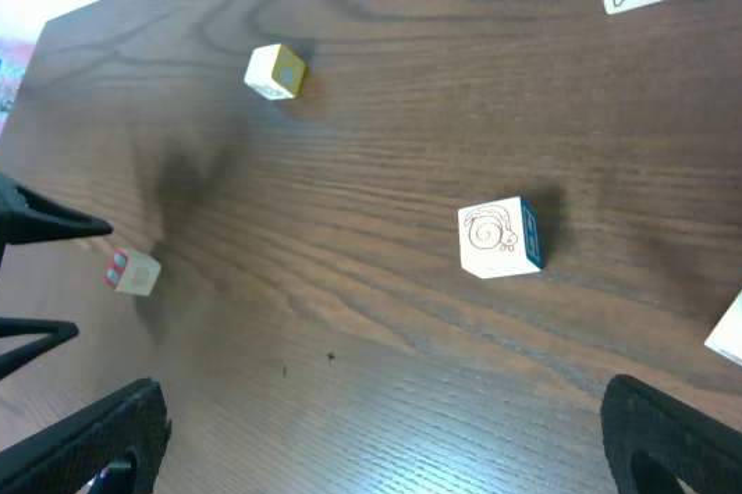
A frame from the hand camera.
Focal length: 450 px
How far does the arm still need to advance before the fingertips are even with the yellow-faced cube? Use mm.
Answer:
288
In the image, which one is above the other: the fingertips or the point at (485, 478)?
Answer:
The fingertips
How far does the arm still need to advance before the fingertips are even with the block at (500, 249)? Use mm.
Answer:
113
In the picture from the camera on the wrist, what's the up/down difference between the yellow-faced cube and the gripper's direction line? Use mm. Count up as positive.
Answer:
50
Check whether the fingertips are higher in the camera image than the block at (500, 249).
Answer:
No
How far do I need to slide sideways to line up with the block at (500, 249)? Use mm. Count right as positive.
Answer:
55
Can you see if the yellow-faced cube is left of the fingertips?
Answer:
Yes
